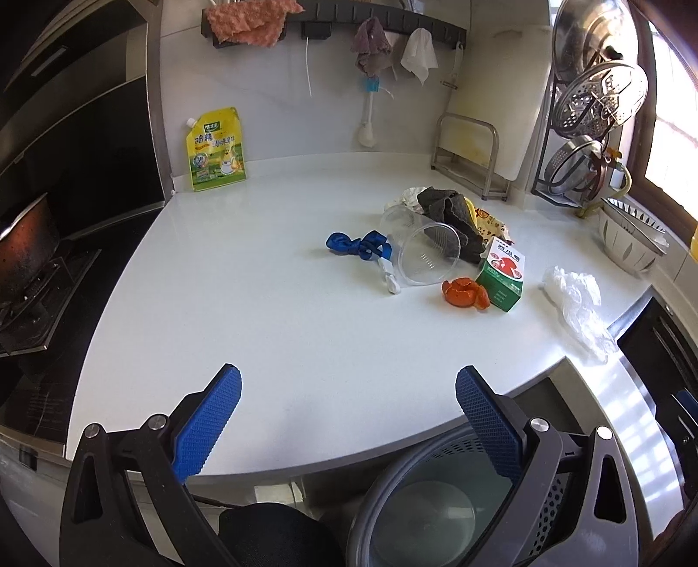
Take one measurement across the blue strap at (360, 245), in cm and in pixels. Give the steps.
True size ≈ 7.4 cm
Edges: (326, 245), (391, 245)
Size in pixels = 391 - 326 = 65 px
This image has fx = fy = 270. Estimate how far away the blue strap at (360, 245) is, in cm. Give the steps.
Distance = focal length × true size / size in pixels = 270 × 7.4 / 65 = 30.7 cm
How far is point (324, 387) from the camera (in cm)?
18.6
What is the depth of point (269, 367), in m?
0.195
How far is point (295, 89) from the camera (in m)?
0.452
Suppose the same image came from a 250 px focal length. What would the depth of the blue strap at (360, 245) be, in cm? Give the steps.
Distance = focal length × true size / size in pixels = 250 × 7.4 / 65 = 28.5 cm
